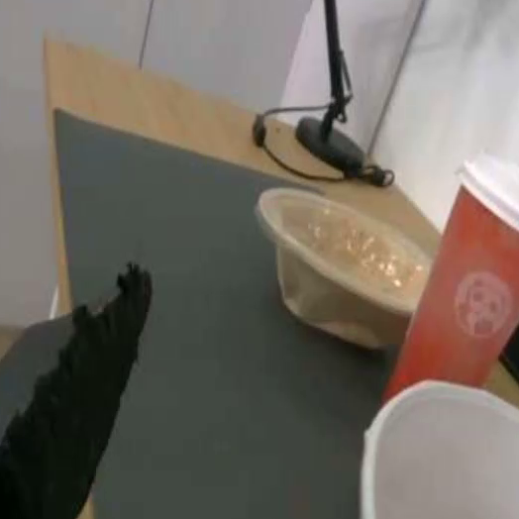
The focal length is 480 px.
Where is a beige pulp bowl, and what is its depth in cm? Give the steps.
Location: (364, 261)
Opposite edges: (308, 323), (355, 210)
Size in the image = √((355 − 308)² + (323 − 210)²) = 122 px
True size ≈ 13.0 cm
Distance = focal length × true size ÷ size in the image = 480 × 13.0 ÷ 122 = 51.1 cm
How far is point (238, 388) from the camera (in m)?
0.379
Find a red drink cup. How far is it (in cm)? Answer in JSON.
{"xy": [506, 235], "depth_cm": 31.0}
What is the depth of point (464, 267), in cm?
32.6
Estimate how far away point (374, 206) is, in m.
0.854
